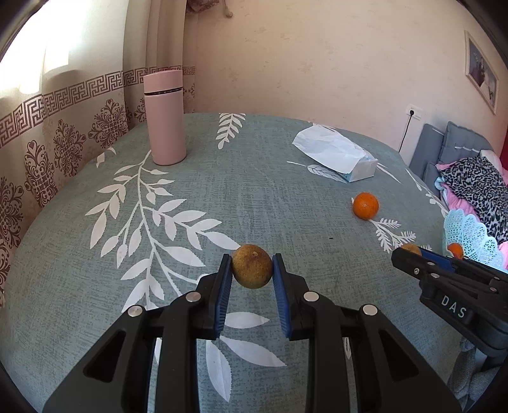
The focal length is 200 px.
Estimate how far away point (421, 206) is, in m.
0.293
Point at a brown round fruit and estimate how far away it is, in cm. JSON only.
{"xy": [253, 267], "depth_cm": 11.1}
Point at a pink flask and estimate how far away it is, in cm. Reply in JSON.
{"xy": [163, 86], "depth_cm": 22.5}
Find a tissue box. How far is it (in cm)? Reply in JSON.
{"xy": [364, 169], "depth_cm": 31.3}
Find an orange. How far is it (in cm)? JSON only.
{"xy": [365, 205], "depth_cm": 23.6}
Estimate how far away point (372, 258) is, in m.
0.198
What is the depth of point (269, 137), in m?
0.407
